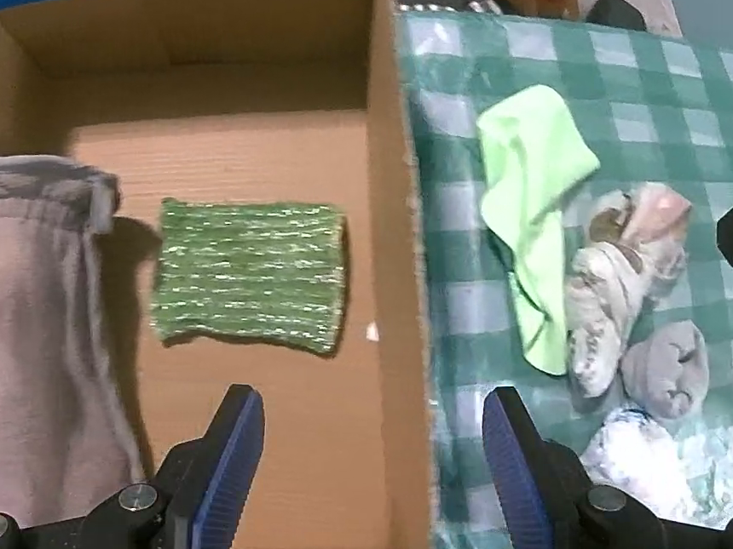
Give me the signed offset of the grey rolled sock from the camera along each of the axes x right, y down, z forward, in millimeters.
169, 60, 253
